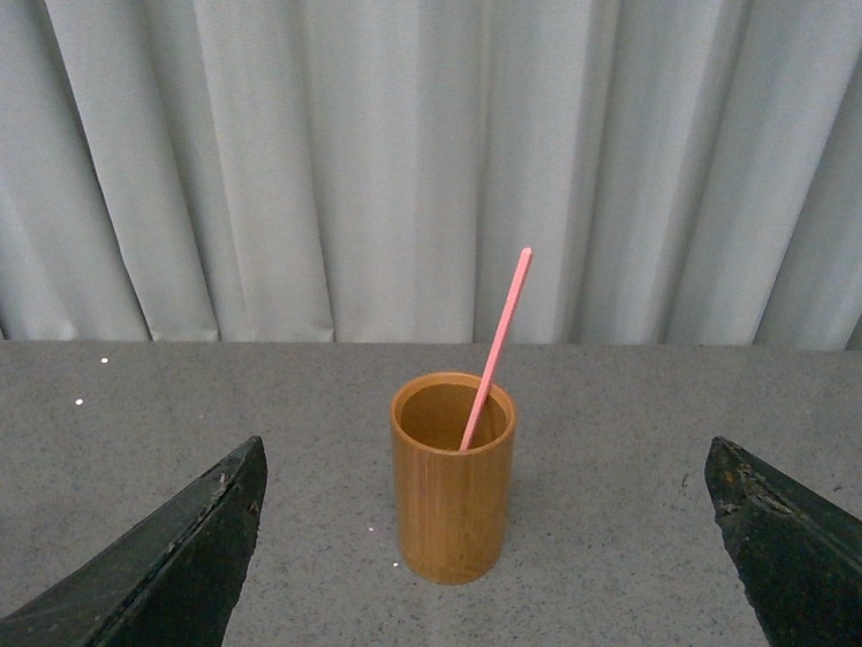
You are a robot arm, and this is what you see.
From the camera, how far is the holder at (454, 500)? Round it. Approx. 34cm.
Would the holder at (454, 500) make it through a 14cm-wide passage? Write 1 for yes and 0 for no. 1
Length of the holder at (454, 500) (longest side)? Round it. Approx. 15cm.
